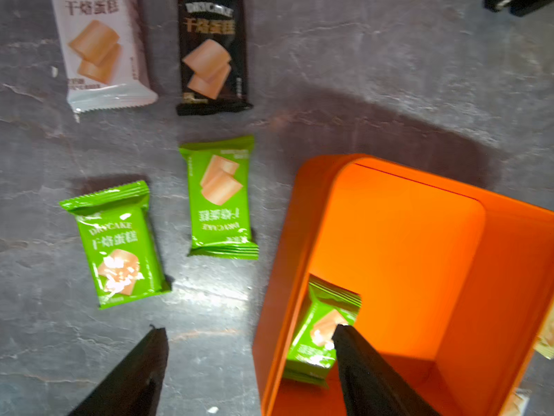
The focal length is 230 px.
Prompt: If the wrist camera rolled 180 degrees about its lens axis, on which side of the white packet near (98, 25) would the green cookie packet near (331, 306) appear, left or right?
Response: left

Prompt: If this photo were mirrored by mistake, on which side of the white packet near (98, 25) would the green cookie packet near (331, 306) appear, left or right?
Response: left

